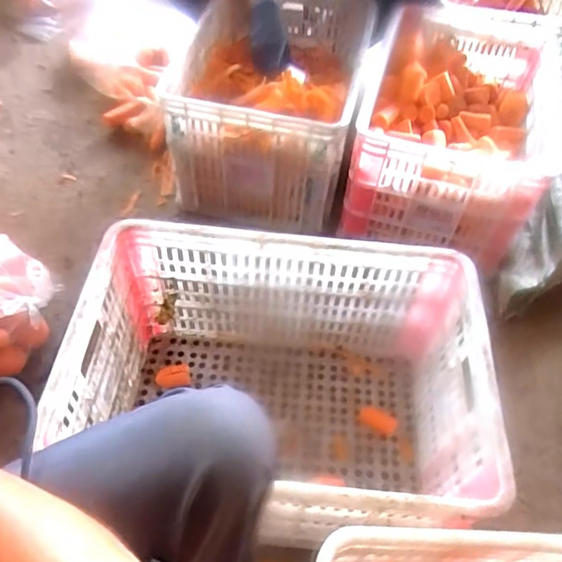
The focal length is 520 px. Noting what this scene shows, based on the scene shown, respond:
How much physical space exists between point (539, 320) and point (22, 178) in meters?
1.145

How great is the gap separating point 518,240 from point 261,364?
616mm

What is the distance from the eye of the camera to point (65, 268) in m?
1.016

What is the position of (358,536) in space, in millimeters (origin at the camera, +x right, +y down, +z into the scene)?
(75, 247, 504)

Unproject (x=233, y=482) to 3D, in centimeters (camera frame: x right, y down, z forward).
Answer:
(-3.3, 14.2, 36.9)

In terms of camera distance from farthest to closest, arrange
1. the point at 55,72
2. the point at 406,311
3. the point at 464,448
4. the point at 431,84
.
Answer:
the point at 55,72 > the point at 431,84 > the point at 406,311 > the point at 464,448

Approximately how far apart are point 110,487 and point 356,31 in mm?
1153

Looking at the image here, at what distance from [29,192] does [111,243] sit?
1.896 ft

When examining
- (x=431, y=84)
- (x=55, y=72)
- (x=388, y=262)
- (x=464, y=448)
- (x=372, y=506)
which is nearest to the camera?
(x=372, y=506)

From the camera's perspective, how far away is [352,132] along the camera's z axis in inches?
35.62

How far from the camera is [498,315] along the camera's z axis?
0.984 meters

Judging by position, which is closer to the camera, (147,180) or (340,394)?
(340,394)

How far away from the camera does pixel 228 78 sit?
1.127 meters

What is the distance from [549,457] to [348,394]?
35.8 centimetres

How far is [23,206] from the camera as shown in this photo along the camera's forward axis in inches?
45.53

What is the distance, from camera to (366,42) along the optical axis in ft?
3.947

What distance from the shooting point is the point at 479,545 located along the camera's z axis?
1.711ft

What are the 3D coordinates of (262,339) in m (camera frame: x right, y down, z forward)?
(-0.035, 0.110, 0.976)

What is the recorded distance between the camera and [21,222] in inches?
44.74

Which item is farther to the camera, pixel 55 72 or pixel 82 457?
pixel 55 72

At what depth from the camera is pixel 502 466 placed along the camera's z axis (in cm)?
56.6

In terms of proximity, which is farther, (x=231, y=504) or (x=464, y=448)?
(x=464, y=448)

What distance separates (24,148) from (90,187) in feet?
0.597
